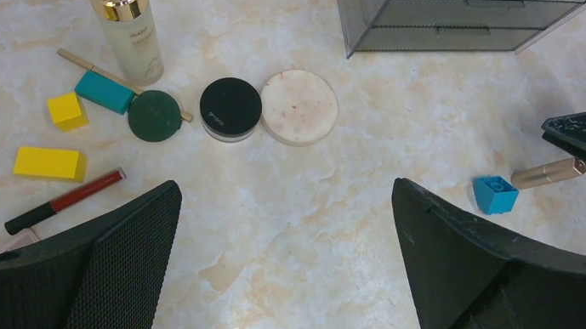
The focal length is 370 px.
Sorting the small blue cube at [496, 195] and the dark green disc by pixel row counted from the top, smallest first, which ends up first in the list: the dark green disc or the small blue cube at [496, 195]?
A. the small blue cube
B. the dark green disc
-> B
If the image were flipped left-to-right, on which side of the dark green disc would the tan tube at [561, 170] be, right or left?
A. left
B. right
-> A
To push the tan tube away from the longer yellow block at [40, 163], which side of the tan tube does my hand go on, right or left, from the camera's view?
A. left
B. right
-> A
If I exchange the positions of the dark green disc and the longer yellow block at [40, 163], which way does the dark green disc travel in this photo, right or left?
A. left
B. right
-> A
